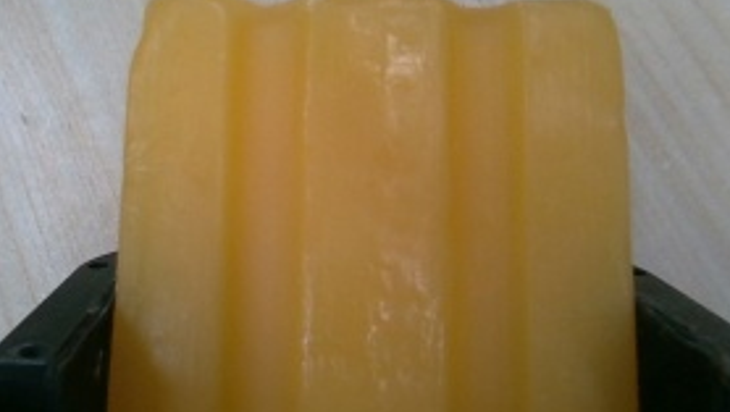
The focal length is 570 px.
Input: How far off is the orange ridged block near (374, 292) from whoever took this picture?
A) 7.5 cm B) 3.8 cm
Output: A)
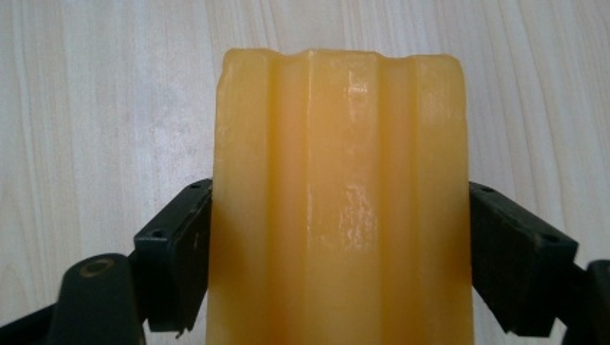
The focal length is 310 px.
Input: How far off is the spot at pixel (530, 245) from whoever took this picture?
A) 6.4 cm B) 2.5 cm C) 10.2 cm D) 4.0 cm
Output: A)
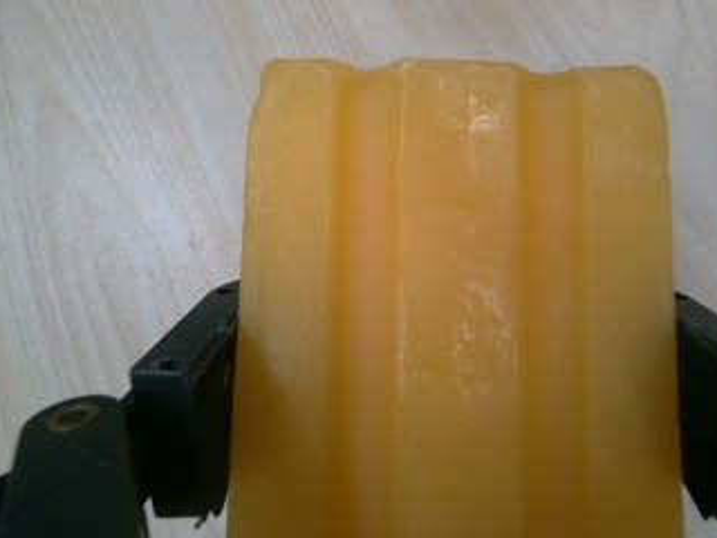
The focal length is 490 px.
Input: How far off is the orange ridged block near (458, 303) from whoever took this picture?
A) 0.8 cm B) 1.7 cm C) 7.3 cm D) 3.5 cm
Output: C)
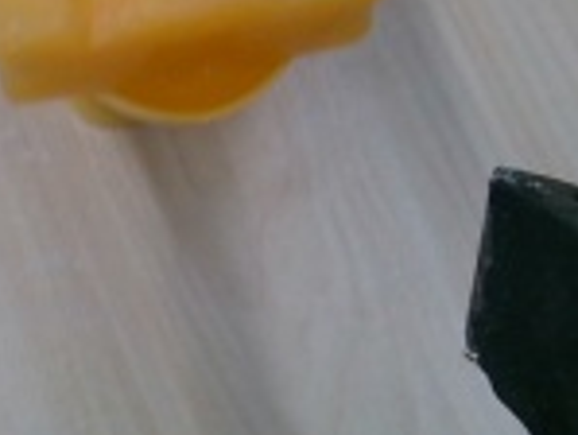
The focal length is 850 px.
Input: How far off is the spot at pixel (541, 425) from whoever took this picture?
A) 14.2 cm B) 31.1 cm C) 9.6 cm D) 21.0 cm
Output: C)
